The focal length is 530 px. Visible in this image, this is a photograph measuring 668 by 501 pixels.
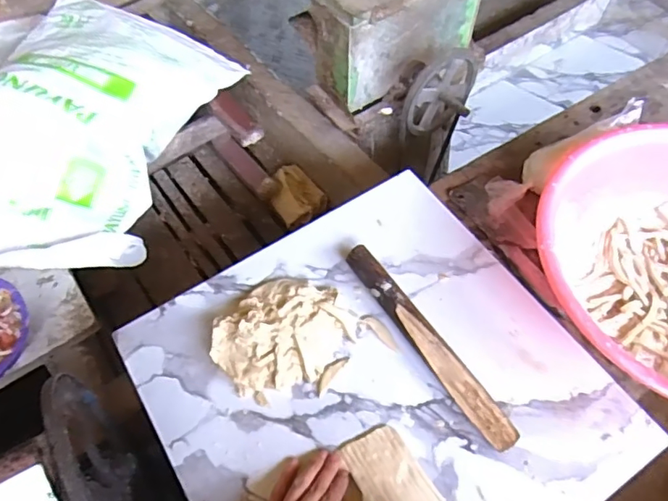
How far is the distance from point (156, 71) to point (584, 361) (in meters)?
0.921

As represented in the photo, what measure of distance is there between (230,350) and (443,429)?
272 millimetres

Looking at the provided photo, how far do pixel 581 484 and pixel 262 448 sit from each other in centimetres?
36.3

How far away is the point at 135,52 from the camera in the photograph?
1.050m

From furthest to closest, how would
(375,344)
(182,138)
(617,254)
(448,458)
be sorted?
(182,138), (617,254), (375,344), (448,458)

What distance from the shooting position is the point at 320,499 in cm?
56.3

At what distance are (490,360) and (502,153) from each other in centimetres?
37.1

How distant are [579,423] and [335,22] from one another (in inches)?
31.05

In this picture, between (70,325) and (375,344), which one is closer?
(375,344)

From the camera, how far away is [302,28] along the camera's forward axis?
46.15 inches

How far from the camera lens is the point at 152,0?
1.555 m

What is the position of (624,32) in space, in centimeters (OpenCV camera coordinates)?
(126.2, -95.0, 232.7)

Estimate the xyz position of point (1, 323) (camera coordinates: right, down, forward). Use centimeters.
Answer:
(-52.9, 11.7, 84.9)

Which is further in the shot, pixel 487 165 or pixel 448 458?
pixel 487 165

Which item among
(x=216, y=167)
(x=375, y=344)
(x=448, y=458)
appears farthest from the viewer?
(x=216, y=167)

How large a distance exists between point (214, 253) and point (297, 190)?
24.2 cm

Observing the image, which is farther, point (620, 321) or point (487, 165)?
point (487, 165)

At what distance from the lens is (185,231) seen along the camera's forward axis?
1.252 metres

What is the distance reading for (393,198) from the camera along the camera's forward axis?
31.62 inches

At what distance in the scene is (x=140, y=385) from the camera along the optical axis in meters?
0.661

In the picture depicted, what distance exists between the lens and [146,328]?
2.313 ft

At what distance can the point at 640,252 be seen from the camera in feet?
2.493

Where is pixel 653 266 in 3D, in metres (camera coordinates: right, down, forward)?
(0.443, 0.022, 0.741)
